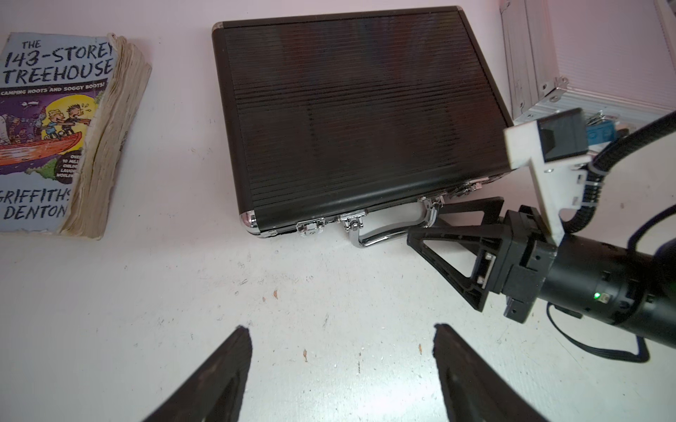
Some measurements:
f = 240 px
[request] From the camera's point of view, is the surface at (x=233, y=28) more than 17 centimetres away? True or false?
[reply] true
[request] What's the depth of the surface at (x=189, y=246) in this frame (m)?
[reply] 0.246 metres
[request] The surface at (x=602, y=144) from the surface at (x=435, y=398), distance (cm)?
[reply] 25.5 centimetres
